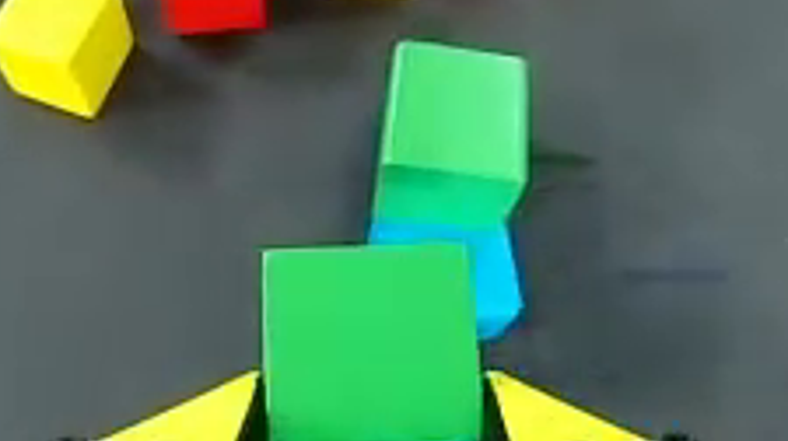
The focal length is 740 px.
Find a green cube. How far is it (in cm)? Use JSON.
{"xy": [365, 323], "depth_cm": 9.6}
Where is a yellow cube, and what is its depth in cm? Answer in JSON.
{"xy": [64, 36], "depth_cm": 18.5}
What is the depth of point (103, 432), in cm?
16.3
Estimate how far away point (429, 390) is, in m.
0.093
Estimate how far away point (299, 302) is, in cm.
9.7
